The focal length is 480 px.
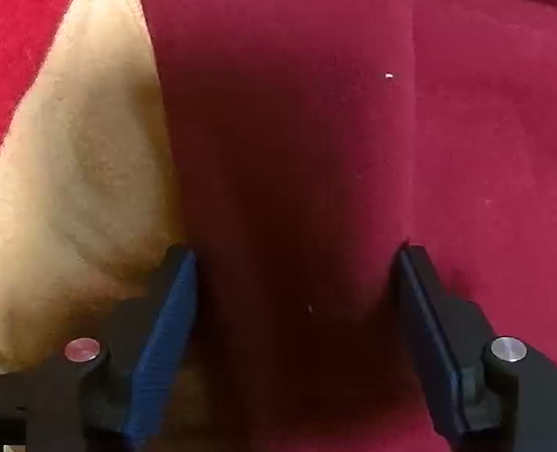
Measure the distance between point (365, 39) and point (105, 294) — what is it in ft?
0.317

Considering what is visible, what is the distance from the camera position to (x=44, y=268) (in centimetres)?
11.2

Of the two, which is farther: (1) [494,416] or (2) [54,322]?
(2) [54,322]

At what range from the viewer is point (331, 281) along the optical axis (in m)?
0.116

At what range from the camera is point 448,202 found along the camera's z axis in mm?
139

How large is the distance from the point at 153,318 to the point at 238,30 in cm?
8.0

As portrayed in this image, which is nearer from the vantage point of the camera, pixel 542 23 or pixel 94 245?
pixel 94 245

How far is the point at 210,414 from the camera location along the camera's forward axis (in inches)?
4.88

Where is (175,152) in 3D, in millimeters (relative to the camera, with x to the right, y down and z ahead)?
(-28, -19, 127)

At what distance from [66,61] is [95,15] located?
0.018 m

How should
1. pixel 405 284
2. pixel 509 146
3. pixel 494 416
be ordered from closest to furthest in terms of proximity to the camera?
pixel 494 416 < pixel 405 284 < pixel 509 146

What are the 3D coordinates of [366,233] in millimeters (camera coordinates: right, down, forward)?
(21, 2, 115)

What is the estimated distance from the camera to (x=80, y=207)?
0.117 metres

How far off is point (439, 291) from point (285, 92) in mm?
63

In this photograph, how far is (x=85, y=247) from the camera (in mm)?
116

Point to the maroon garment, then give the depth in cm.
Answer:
(457, 94), 14.8 cm

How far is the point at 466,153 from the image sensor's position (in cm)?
14.5

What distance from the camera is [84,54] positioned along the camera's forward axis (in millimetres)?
124
